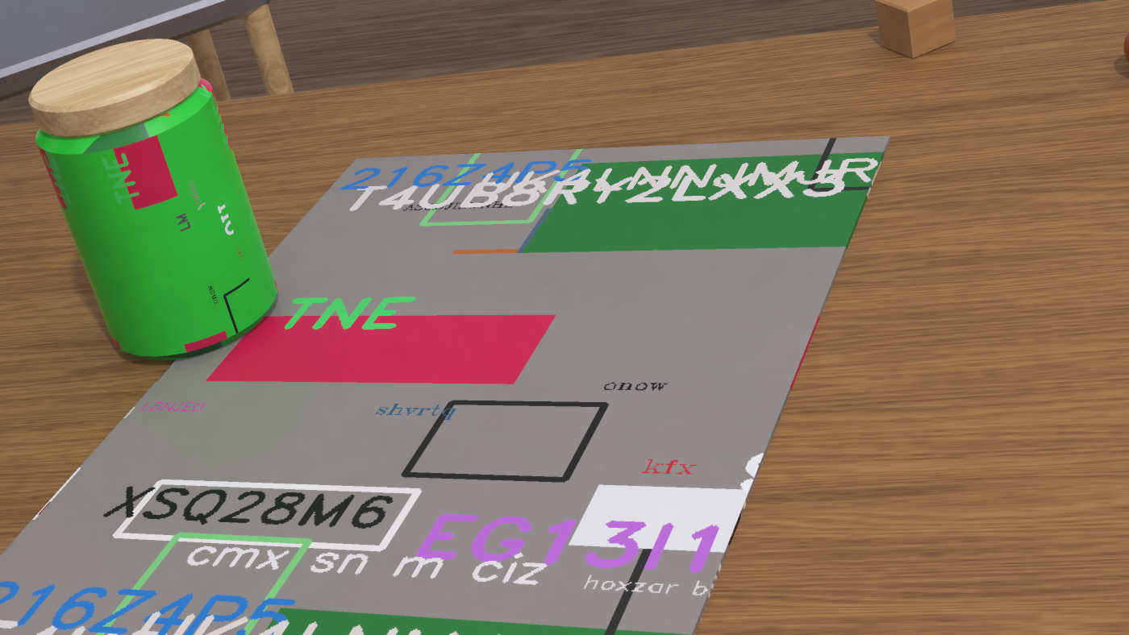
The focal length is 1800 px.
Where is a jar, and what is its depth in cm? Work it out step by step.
Location: (153, 198)
Endpoints: (102, 48), (203, 353)
Span in pixels = sqrt((203 - 102)^2 + (353 - 48)^2) = 321 px
True span ≈ 14.3 cm
Distance from the camera = focal length * true span / span in pixels = 1800 * 14.3 / 321 = 80.2 cm
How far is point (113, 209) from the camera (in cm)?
77.3
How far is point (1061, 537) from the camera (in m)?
0.59
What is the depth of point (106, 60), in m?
0.80
